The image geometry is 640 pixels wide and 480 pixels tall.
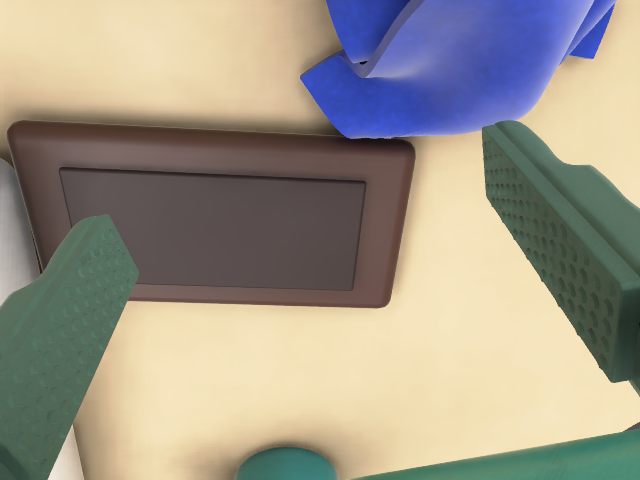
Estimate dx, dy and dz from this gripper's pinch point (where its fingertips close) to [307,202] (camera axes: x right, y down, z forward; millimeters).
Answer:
(1, -5, 62)

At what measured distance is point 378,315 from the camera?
0.858 ft

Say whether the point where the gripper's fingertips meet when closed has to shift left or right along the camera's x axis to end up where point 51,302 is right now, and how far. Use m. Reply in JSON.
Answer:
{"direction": "left", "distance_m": 0.052}

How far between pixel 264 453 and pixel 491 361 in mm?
145

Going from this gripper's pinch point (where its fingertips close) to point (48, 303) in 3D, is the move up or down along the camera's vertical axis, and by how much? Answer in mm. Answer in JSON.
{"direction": "down", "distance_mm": 24}

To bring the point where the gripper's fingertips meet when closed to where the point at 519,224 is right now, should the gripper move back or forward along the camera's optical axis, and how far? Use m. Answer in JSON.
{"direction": "back", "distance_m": 0.028}

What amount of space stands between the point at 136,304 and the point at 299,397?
0.346 ft

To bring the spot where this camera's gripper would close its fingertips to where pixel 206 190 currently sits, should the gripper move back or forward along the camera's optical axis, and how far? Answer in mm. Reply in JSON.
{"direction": "forward", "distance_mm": 57}

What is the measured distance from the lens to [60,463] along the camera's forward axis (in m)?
0.277

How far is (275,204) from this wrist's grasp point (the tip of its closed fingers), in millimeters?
63

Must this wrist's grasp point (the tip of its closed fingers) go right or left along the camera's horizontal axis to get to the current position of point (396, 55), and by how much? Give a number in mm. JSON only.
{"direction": "right", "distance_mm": 30}

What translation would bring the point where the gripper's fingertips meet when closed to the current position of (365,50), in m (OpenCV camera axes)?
(0.021, -0.051, 0.019)

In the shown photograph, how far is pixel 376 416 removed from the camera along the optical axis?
0.303m

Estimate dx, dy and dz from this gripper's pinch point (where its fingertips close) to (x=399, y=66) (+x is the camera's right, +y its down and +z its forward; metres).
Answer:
(0.032, -0.046, 0.020)

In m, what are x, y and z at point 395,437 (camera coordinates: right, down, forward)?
(0.046, 0.121, 0.314)

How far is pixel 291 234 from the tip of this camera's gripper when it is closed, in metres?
0.070

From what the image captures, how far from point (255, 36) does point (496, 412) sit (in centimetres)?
24.8

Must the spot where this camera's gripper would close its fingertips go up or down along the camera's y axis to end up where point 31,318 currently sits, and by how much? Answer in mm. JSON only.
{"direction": "down", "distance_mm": 26}

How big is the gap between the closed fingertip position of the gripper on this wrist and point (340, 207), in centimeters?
6.5

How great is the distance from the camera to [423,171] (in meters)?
0.219
